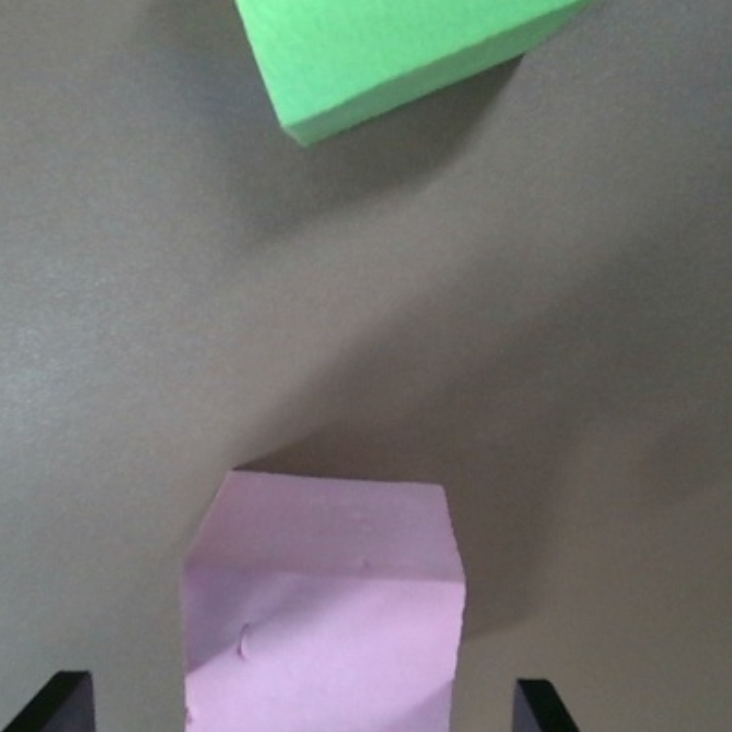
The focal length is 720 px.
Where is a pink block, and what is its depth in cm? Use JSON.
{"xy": [319, 642], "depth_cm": 15.9}
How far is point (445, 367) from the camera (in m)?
0.199
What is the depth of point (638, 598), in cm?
22.1
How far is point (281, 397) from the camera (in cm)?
20.3
